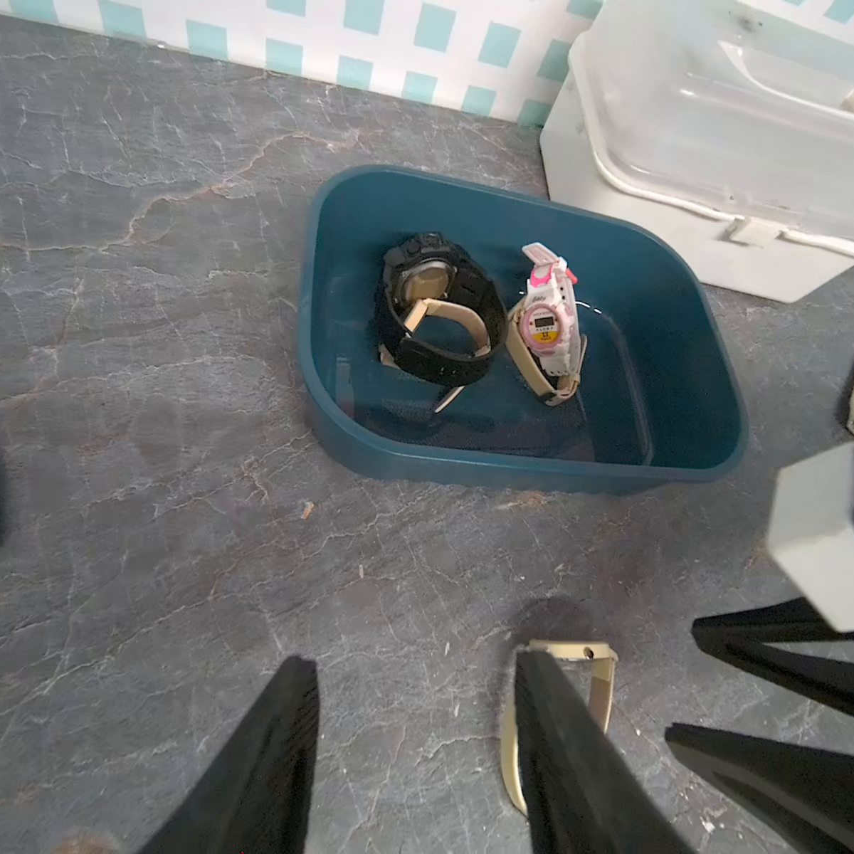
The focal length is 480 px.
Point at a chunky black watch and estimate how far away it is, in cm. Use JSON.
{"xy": [429, 268], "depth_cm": 27.4}
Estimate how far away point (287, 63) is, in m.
0.413
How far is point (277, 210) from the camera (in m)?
0.321
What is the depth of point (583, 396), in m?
0.321
